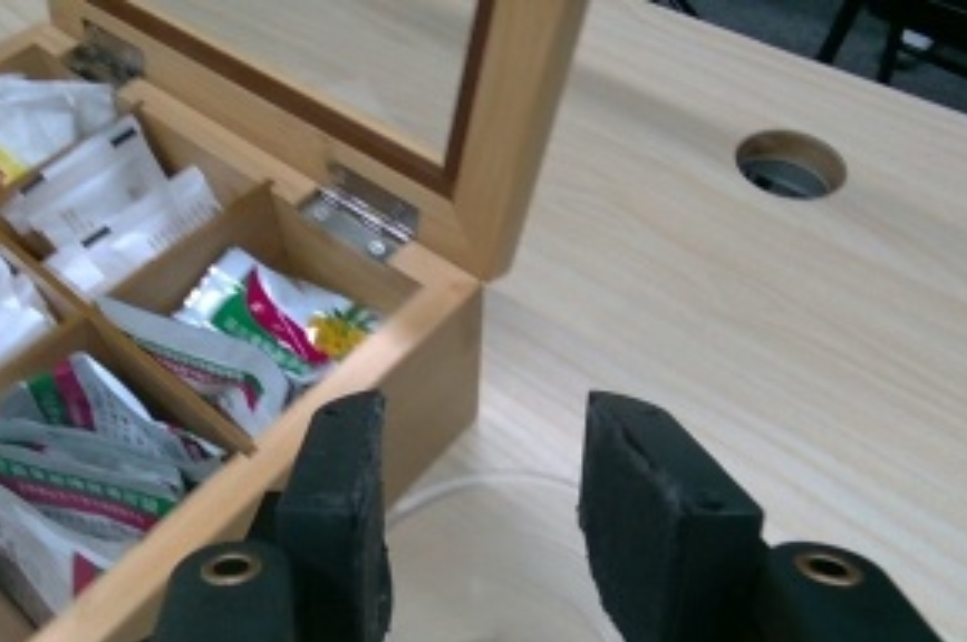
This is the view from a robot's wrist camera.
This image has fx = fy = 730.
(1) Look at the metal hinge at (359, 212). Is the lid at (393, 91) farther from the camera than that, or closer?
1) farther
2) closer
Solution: 1
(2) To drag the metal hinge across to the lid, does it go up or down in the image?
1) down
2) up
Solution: 2
